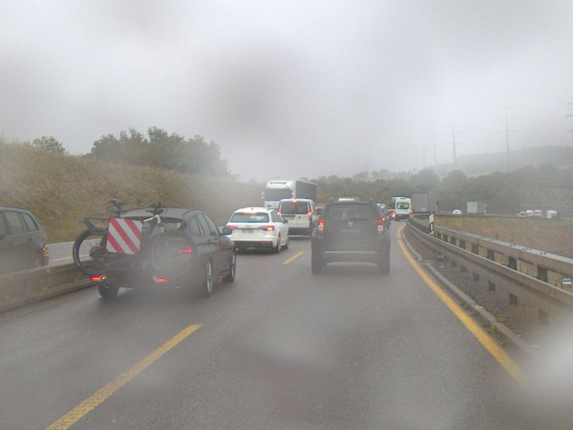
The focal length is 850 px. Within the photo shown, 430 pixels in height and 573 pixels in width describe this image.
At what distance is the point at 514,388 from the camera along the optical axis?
7.09 meters

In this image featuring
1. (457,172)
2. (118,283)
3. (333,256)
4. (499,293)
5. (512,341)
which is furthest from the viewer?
(457,172)

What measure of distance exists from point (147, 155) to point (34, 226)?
1847 mm

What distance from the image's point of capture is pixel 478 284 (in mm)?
15374

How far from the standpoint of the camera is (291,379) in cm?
758

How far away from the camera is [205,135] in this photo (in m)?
13.0

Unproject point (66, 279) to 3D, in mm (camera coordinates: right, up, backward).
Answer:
(-3761, -1049, -15021)

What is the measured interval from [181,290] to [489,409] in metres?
7.38

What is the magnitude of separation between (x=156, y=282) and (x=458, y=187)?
13405mm

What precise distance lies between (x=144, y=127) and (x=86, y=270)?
2.14 metres

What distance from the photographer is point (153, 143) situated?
42.1 ft

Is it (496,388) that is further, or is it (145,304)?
(145,304)

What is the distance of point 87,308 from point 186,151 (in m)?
2.64

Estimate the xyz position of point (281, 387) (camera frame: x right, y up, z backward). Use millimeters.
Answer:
(-39, -1379, -7214)

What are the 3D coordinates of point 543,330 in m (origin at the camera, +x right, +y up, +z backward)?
(3.05, -1.30, -9.92)

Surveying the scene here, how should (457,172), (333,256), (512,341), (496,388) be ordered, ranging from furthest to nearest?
(457,172), (333,256), (512,341), (496,388)

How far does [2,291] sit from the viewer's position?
13935 millimetres

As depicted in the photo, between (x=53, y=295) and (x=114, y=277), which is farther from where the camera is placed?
(x=53, y=295)

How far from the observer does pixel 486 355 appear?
337 inches

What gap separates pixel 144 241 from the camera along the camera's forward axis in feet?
42.1

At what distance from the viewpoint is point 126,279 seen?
12.7m

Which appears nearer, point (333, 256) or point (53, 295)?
point (53, 295)

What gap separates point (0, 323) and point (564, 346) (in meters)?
7.38
